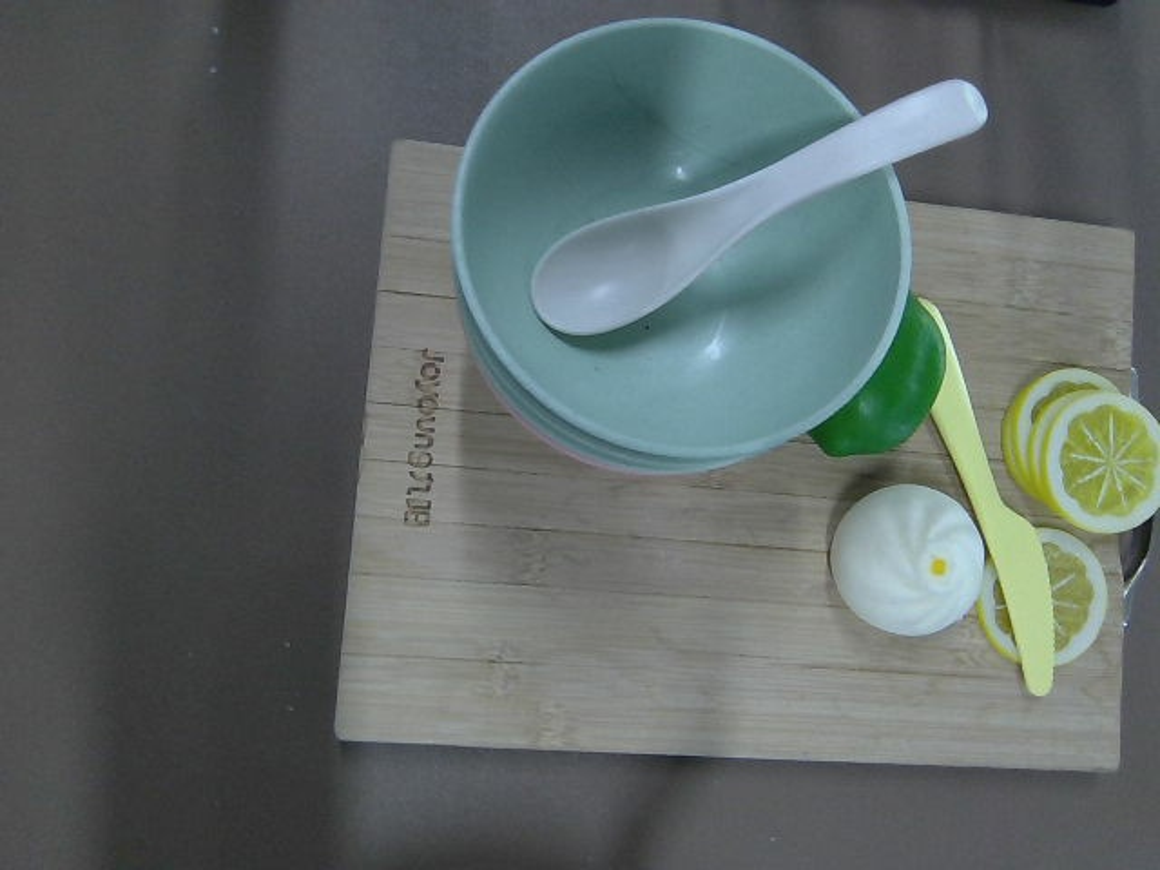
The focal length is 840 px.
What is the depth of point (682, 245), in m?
0.278
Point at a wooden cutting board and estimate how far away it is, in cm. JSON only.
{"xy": [550, 602], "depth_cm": 33.9}
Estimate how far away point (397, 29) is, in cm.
35.4
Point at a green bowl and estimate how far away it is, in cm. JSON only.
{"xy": [635, 113], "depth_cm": 28.1}
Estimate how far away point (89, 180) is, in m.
0.336
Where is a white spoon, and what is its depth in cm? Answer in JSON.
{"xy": [613, 270], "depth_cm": 28.3}
